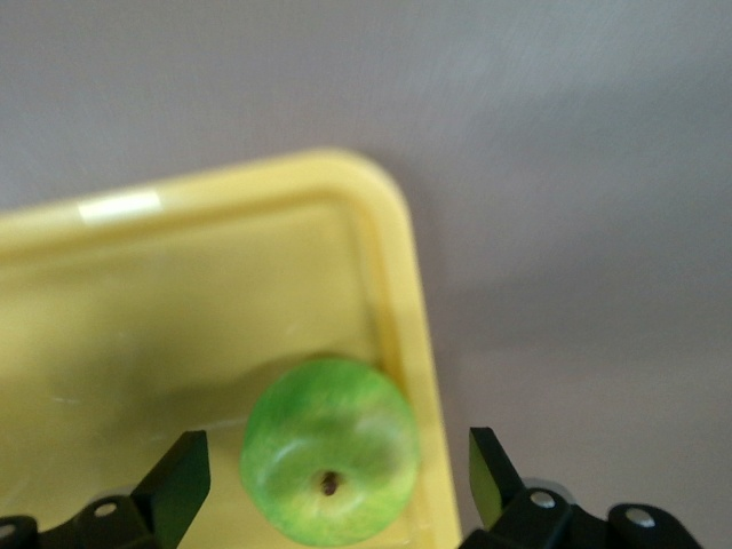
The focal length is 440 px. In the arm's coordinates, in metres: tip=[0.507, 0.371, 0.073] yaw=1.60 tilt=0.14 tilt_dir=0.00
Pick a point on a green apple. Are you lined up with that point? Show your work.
Green apple: at (328, 463)
Spot straight below the gripper: (342, 405)
Gap right in the image ≈ -0.006 m
Gap up in the image ≈ -0.021 m
Image right, in the arm's axes = (cos(yaw), sin(yaw)) = (cos(1.60), sin(1.60)) = (-0.029, 1.000)
Image up, in the arm's axes = (-sin(yaw), cos(yaw)) = (-1.000, -0.029)
Move = gap right × image right + gap up × image up = -0.006 × (-0.029, 1.000) + (-0.021) × (-1.000, -0.029) = (0.021, -0.005) m
Target = tip + move = (0.507, 0.371) + (0.021, -0.005) = (0.528, 0.366) m
Length of the move = √(0.021² + (-0.005)²) = 0.022 m
Lined up (within 0.02 m)? 0.022 ≥ 0.02, so no
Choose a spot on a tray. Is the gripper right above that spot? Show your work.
Tray: at (158, 302)
Spot straight below the gripper: (342, 405)
Gap right in the image ≈ -0.094 m
Gap up in the image ≈ 0.031 m
Image right, in the arm's axes = (cos(yaw), sin(yaw)) = (cos(1.60), sin(1.60)) = (-0.029, 1.000)
Image up, in the arm's axes = (-sin(yaw), cos(yaw)) = (-1.000, -0.029)
Move = gap right × image right + gap up × image up = -0.094 × (-0.029, 1.000) + 0.031 × (-1.000, -0.029) = (-0.028, -0.095) m
Target = tip + move = (0.507, 0.371) + (-0.028, -0.095) = (0.479, 0.276) m
Length of the move = √((-0.028)² + (-0.095)²) = 0.099 m
Lined up (within 0.02 m)? 0.099 ≥ 0.02, so no
